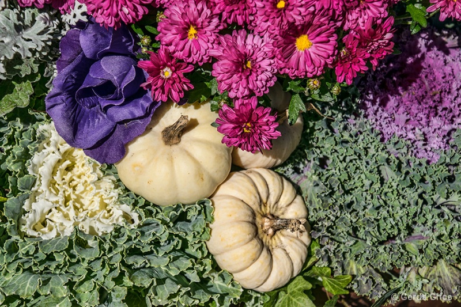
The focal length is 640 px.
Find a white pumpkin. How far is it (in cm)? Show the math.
Position in the image: (259, 229)
Opposite edges: (249, 169), (269, 290)
Span in the image = sqrt((269 - 249)^2 + (290 - 169)^2) = 123 px
Physical span ≈ 9.9 cm
Depth = focal length * physical span / span in the image = 640 * 9.9 / 123 = 51.5 cm
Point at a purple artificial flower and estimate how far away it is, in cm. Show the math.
Position in the image: (99, 92)
Opposite edges: (93, 19), (105, 162)
Span in the image = sqrt((105 - 93)^2 + (162 - 19)^2) = 144 px
Physical span ≈ 10.6 cm
Depth = focal length * physical span / span in the image = 640 * 10.6 / 144 = 47.1 cm
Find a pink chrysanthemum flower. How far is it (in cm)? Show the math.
Position in the image: (244, 64)
Opposite edges: (233, 31), (256, 95)
Span in the image = sqrt((256 - 233)^2 + (95 - 31)^2) = 68 px
Physical span ≈ 4.6 cm
Depth = focal length * physical span / span in the image = 640 * 4.6 / 68 = 43.3 cm
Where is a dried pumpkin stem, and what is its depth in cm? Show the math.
Position in the image: (282, 224)
Opposite edges: (262, 224), (303, 224)
Span in the image = 303 - 262 = 41 px
Physical span ≈ 3.3 cm
Depth = focal length * physical span / span in the image = 640 * 3.3 / 41 = 51.5 cm
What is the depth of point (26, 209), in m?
0.503
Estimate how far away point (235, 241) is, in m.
0.505
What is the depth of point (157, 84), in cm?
44.5
